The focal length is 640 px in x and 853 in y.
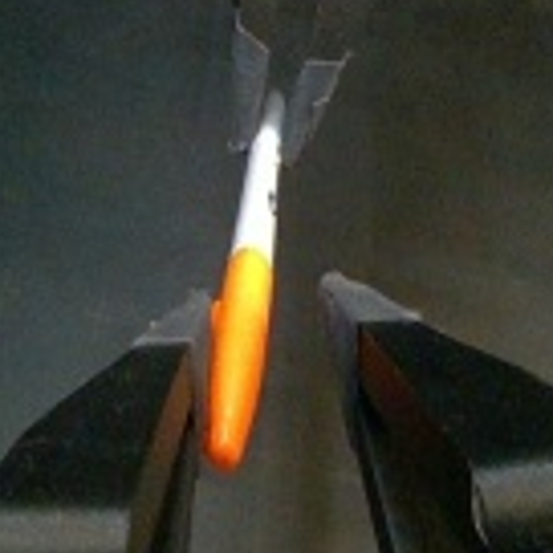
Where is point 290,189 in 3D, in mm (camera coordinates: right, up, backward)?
(9, 43, -414)

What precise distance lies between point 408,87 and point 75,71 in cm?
24.5

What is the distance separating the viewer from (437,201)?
433mm

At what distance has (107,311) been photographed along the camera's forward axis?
13.85 inches

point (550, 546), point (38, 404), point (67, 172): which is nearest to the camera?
point (550, 546)

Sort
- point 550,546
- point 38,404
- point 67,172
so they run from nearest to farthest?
point 550,546, point 38,404, point 67,172

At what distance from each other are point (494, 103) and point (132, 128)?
0.901ft

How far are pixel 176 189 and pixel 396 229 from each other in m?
0.14

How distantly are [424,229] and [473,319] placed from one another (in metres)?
0.05

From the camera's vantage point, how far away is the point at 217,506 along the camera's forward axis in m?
0.32

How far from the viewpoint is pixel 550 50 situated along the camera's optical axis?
1.758 feet

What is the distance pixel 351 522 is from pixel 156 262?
15.2cm

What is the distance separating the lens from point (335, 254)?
0.40 m

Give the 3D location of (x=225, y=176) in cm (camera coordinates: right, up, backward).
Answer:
(-3.3, 4.9, -40.9)

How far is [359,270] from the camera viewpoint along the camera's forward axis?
0.40 metres

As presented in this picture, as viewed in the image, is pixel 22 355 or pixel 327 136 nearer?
pixel 22 355

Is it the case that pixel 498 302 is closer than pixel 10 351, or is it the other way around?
pixel 10 351

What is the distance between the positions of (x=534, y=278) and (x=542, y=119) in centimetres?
12.4

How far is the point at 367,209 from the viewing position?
0.42m

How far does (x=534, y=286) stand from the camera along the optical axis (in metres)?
0.41

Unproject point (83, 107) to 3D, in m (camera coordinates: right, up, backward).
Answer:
(-0.129, 0.084, -0.415)

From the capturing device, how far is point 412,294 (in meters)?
0.40

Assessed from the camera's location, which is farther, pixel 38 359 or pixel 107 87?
pixel 107 87
